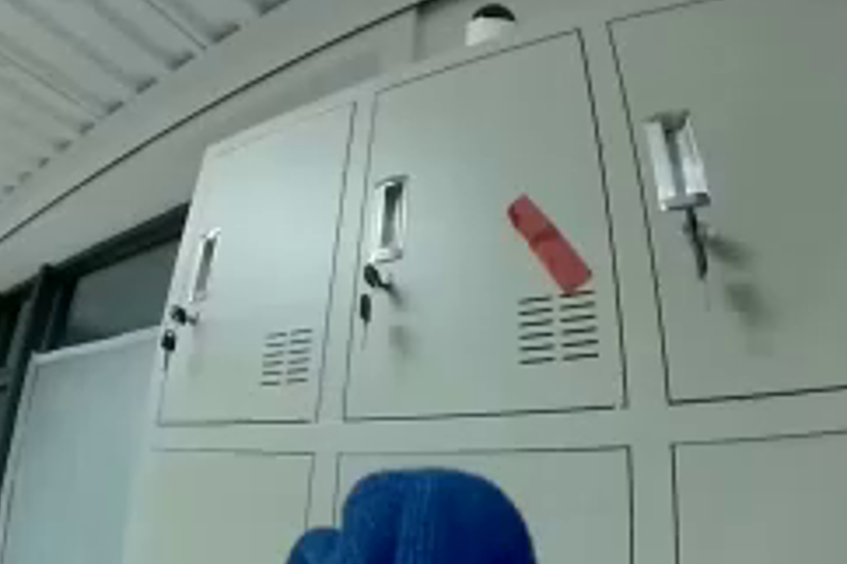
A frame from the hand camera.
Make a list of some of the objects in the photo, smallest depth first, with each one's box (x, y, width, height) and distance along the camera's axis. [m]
grey metal locker: [346, 35, 277, 385]; 0.467 m
grey metal locker: [158, 105, 196, 319]; 0.616 m

